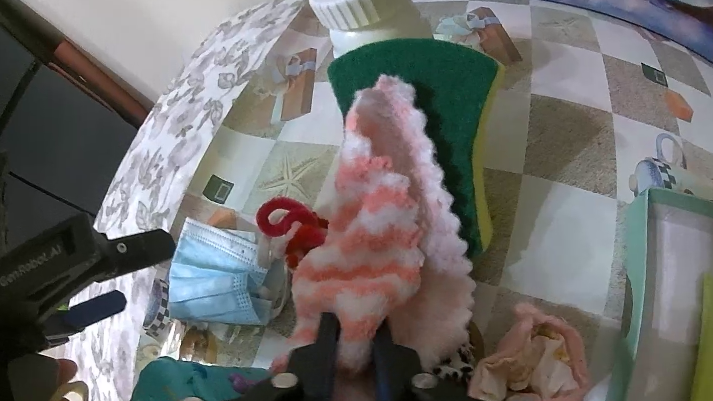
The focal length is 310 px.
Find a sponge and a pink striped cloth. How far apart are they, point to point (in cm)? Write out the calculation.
Sponge: at (453, 79), depth ≈ 10.0 cm
Pink striped cloth: at (392, 252), depth ≈ 11.6 cm
Gap in the image plane ≈ 6.9 cm
Depth gap = 11.6 − 10.0 = 1.6 cm
Total distance = √(gap in the image plane² + depth gap²) = √(6.9² + 1.6²) = 7.1 cm
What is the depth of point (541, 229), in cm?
13.9
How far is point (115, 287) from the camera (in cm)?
29.2
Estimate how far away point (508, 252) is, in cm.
14.4
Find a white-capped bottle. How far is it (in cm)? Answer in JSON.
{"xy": [364, 3], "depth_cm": 10.7}
